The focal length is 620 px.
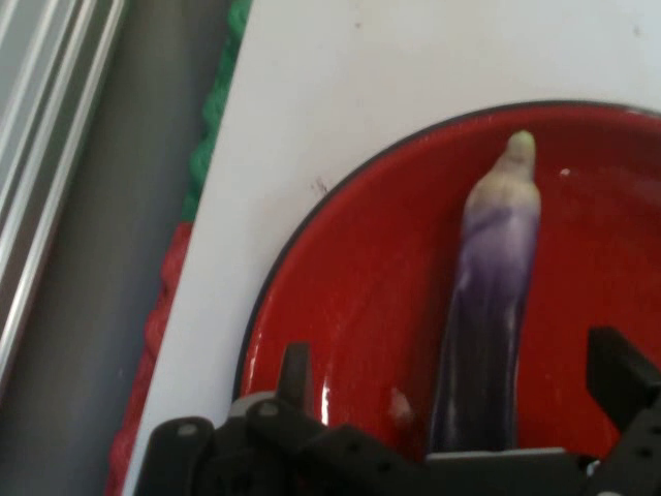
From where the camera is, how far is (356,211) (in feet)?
0.923

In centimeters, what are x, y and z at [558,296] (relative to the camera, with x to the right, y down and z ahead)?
(10.1, 2.2, 27.9)

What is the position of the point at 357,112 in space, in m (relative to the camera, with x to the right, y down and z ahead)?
(0.014, -0.070, 0.323)

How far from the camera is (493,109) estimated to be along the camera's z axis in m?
0.279

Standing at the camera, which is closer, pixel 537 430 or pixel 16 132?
pixel 537 430

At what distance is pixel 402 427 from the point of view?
27.5 cm

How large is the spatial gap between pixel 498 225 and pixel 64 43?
0.250 metres

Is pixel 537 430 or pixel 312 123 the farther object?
pixel 312 123

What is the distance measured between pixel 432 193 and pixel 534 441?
0.379 ft

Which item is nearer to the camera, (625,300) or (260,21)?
(625,300)

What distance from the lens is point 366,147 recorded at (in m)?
0.317

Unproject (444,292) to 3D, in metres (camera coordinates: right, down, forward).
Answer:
(0.052, 0.021, 0.286)

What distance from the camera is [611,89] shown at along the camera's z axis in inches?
12.01

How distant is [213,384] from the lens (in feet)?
0.972

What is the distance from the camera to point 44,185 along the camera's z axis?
0.339 m

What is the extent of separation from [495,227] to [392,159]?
0.054 meters

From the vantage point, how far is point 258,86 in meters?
0.337

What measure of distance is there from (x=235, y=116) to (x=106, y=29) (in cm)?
9.8

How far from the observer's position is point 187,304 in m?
0.310

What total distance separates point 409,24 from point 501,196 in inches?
4.67

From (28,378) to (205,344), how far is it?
114mm
